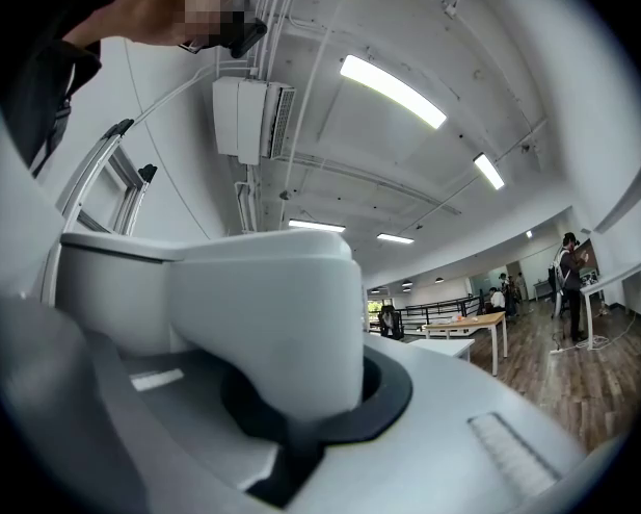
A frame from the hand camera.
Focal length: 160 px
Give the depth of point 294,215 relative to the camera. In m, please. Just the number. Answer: 3.978
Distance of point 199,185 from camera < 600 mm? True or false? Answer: False.
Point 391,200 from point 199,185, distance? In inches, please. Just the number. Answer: 141.3
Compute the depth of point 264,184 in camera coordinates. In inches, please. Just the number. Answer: 112.0
